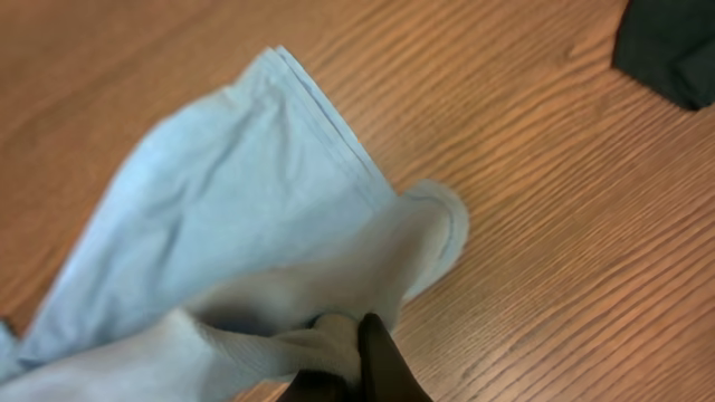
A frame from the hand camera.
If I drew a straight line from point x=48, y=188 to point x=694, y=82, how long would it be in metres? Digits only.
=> 0.541
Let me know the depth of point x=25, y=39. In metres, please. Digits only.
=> 0.307
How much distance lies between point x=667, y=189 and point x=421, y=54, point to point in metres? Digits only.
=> 0.228
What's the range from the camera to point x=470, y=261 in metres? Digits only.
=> 0.295
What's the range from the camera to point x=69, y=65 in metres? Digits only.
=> 0.306
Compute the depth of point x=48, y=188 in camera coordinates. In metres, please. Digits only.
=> 0.306
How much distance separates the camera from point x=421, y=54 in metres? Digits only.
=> 0.297
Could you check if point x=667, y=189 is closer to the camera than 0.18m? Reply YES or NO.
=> NO
